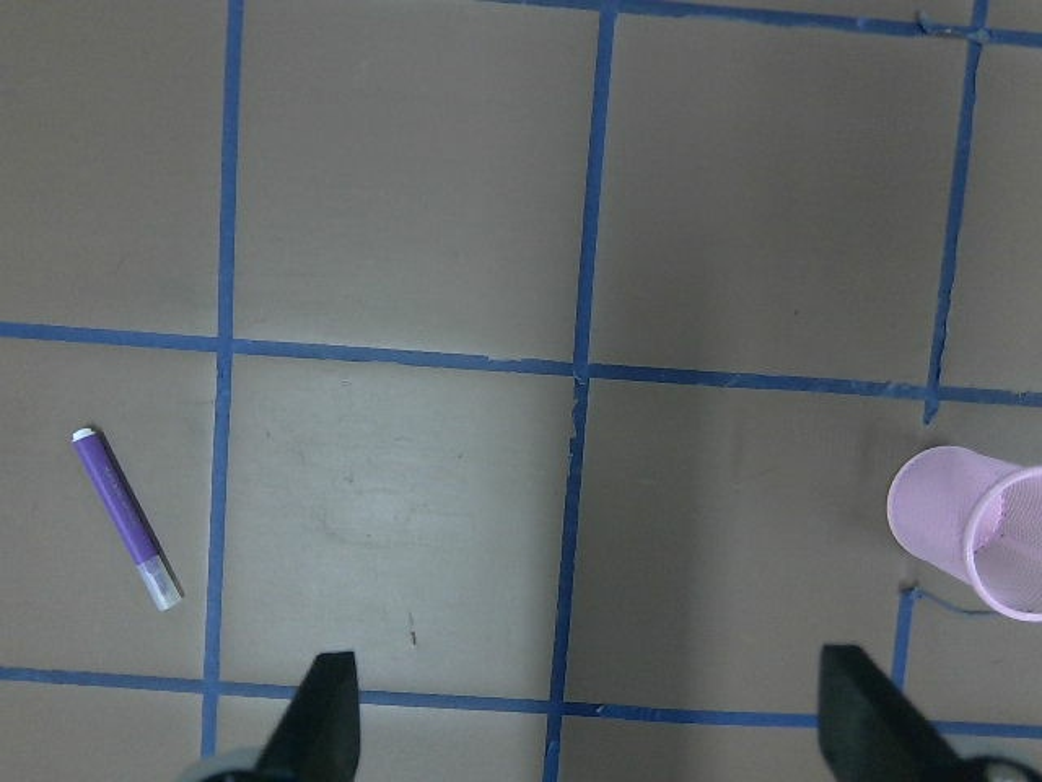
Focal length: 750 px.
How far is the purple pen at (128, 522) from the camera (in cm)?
50.6
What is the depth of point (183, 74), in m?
0.489
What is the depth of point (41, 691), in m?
0.526
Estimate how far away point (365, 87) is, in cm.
49.2
